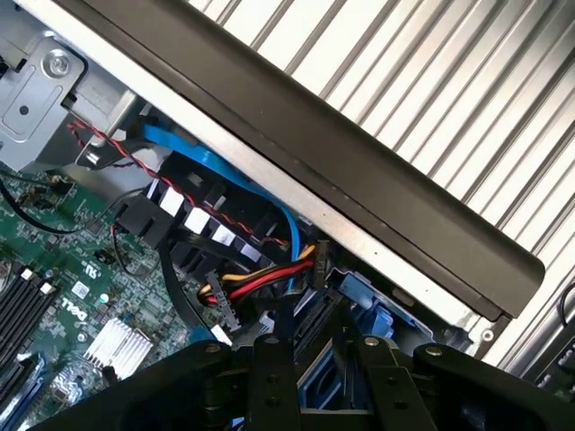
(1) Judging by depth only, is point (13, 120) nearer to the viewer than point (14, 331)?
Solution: Yes
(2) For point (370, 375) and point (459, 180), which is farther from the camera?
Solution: point (459, 180)
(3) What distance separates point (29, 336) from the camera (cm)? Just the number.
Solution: 31.9
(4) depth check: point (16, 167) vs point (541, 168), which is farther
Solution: point (541, 168)
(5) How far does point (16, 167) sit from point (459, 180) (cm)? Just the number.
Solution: 35.7
